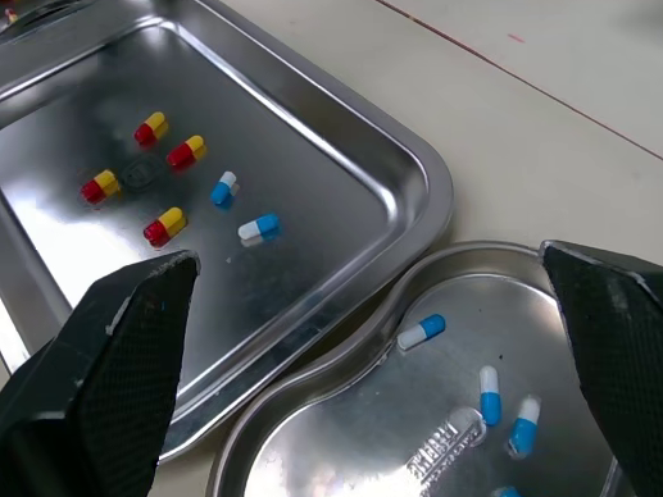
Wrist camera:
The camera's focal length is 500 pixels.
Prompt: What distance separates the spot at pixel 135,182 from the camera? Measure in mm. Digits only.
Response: 281

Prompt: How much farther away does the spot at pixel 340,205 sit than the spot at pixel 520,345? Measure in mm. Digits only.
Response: 51

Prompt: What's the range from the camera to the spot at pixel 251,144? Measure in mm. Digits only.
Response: 291

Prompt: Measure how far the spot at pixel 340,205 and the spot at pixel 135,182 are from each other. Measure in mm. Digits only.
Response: 119

